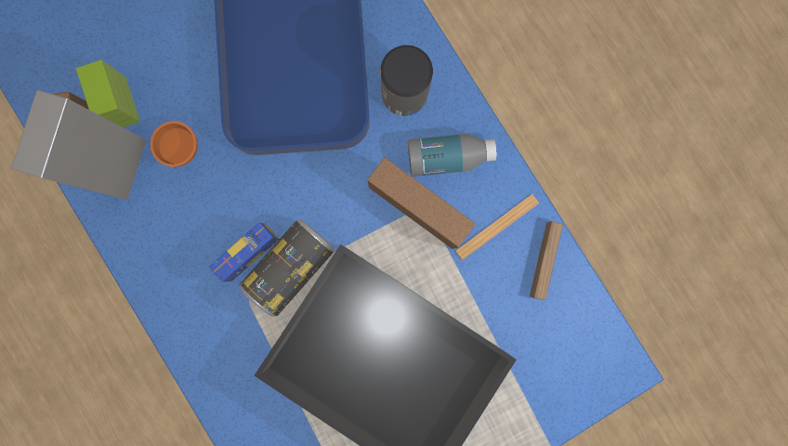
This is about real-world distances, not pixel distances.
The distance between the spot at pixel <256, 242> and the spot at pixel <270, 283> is 6cm.
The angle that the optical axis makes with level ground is 87°.
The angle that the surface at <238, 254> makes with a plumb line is 90°.
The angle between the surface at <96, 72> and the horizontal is 0°.
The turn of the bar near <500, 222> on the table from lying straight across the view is 36°.
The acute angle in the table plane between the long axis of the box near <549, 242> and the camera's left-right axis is 76°.
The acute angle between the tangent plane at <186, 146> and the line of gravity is 90°.
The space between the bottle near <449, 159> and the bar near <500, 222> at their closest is 7cm.
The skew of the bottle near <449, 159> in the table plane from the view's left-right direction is 6°.
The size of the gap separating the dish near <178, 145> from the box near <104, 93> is 3cm.
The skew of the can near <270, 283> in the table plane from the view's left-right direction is 49°.
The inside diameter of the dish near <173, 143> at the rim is 6cm.
